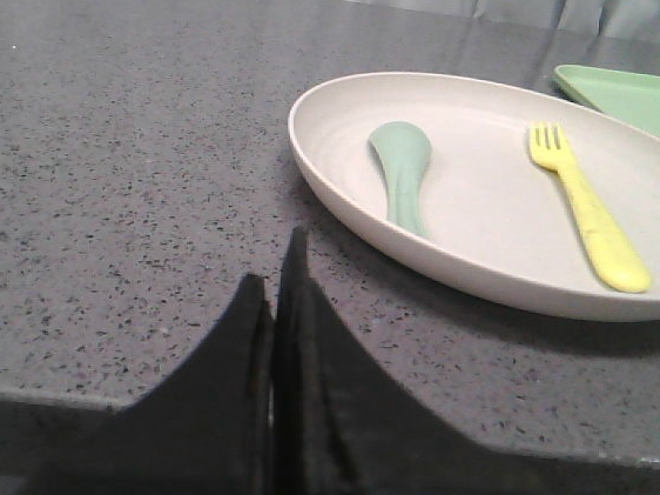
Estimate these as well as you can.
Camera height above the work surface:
15 centimeters
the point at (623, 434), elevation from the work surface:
0 centimeters
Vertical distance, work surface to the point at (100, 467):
9 centimeters
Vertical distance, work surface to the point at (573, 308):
2 centimeters
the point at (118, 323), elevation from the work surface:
0 centimeters
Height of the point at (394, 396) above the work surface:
9 centimeters
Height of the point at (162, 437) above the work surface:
9 centimeters
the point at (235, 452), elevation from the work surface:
9 centimeters
